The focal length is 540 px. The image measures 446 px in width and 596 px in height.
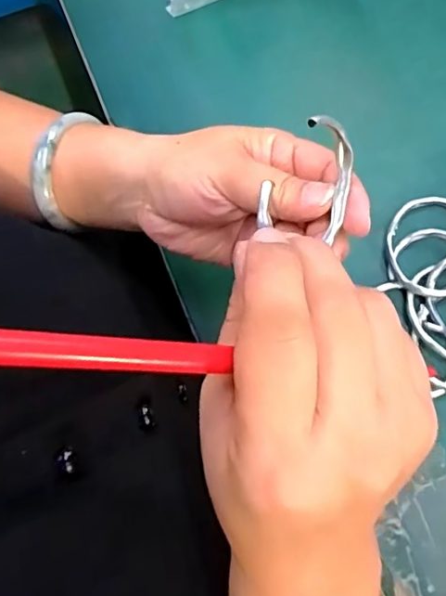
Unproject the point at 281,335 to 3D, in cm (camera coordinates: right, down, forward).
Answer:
(1.7, 0.8, 15.2)

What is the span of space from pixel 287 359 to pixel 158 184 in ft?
0.448

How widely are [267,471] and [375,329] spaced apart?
5.1 cm

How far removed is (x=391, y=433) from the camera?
0.545 ft

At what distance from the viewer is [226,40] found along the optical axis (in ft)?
1.298

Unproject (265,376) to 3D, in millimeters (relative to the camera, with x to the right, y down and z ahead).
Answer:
(13, 18, 154)

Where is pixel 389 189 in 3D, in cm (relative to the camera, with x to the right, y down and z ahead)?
(11.5, -7.6, 35.1)

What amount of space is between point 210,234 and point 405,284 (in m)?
0.133

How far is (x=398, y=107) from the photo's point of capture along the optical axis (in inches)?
14.32

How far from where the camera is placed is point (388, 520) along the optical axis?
32.6 centimetres

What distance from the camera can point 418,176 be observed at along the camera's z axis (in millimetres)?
352

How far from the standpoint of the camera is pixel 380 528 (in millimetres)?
326

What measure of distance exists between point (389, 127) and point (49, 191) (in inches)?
9.20

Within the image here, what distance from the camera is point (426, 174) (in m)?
0.352

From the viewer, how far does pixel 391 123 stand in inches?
14.23

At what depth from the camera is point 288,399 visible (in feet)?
0.503
